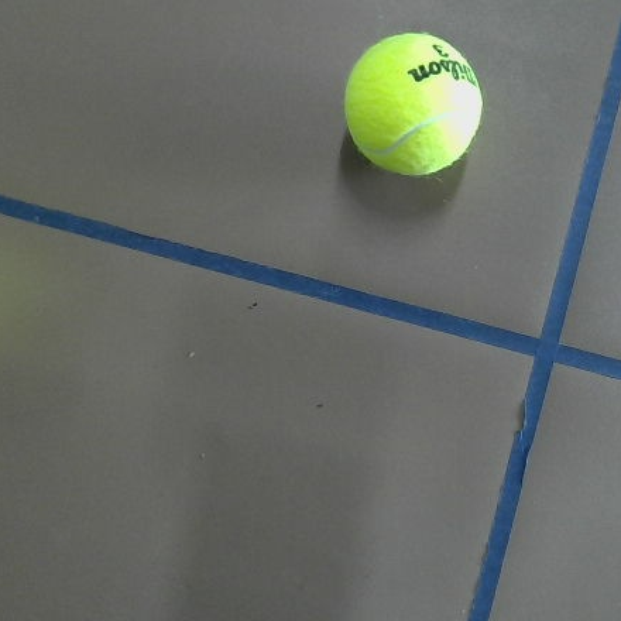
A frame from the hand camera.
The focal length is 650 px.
> teleop here, will the ball @ (412, 92) fit between the pads at 50 millimetres open? (Y/N)
N
> distance from camera to the ball @ (412, 92)?
297 millimetres
